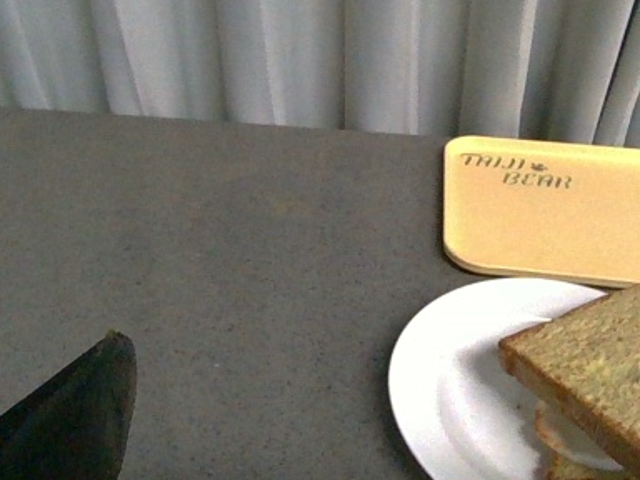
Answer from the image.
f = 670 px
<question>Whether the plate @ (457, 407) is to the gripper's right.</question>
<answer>Yes</answer>
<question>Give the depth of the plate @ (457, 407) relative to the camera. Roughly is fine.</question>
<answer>39 cm</answer>
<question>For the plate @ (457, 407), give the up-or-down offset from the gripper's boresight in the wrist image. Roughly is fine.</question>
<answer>23 cm down</answer>
